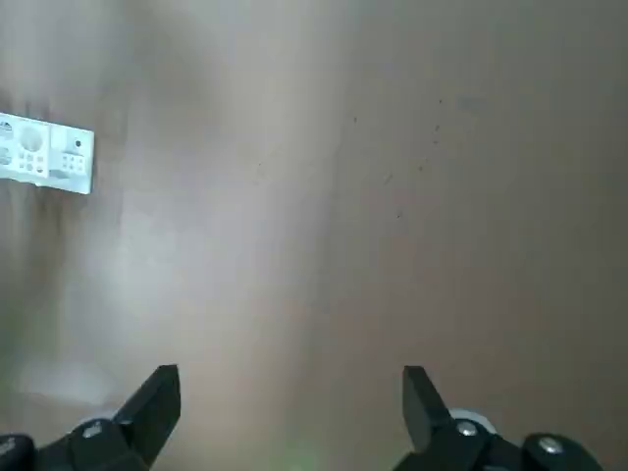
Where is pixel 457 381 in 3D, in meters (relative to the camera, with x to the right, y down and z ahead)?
(0.232, 0.235, 0.615)

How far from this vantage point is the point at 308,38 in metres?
0.54

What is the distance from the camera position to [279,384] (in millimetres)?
643

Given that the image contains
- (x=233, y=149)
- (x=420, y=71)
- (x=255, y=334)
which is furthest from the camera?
(x=255, y=334)

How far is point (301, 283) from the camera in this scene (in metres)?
0.61

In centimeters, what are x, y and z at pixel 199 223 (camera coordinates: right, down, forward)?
(-18.3, -2.2, 60.3)

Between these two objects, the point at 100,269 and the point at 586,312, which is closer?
the point at 586,312

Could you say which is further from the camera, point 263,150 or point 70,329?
point 70,329

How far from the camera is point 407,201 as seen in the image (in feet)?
1.87

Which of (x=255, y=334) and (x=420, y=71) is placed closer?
(x=420, y=71)

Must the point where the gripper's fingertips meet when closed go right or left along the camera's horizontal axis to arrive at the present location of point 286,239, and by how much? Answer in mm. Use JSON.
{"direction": "left", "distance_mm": 37}

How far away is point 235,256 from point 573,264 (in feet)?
1.70

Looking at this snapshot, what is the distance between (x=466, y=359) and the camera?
23.93 inches

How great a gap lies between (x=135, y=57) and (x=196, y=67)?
3.71 inches

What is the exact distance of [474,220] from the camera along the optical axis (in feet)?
1.86

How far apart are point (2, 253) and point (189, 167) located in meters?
0.37

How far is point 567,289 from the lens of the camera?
57.5 cm

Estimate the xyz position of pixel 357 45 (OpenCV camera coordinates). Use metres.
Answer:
(0.060, -0.272, 0.537)

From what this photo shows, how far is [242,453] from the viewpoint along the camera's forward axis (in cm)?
67.4

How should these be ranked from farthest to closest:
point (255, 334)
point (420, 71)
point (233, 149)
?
point (255, 334)
point (233, 149)
point (420, 71)

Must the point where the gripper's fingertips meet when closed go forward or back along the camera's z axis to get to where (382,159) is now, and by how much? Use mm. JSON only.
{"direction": "forward", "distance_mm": 407}

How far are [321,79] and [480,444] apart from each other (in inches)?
21.16

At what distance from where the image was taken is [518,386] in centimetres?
60.9

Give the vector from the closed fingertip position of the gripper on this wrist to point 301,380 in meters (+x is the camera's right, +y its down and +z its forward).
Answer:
(-0.014, 0.186, 0.483)

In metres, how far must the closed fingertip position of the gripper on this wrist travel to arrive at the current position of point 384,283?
0.46

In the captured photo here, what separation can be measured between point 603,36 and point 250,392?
2.453 feet

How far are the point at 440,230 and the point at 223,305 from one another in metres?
0.36
